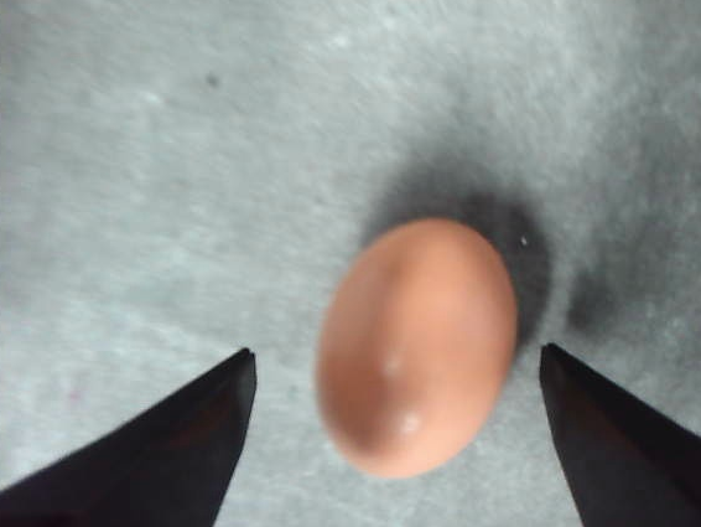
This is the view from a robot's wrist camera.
By how much, and which way, is the egg near (419,336) off to the side of the gripper in millimeters?
=> Right: 3 mm
wrist camera vertical offset from the tool axis to the egg near (419,336)
I need it in millimeters.
=> Up: 12 mm
